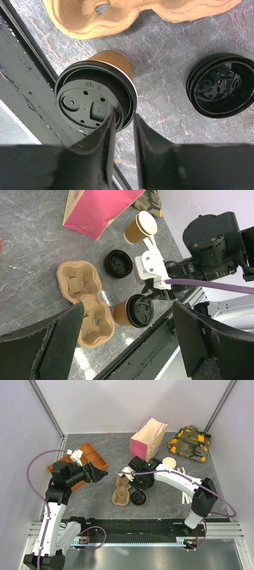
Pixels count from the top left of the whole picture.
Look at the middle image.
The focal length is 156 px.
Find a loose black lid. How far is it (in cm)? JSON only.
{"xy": [118, 263], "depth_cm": 50.1}
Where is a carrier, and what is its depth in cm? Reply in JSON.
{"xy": [81, 293], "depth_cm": 41.3}
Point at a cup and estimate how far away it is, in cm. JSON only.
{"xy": [133, 312], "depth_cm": 37.9}
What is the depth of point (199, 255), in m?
0.224
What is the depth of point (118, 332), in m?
0.461
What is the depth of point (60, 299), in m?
0.383
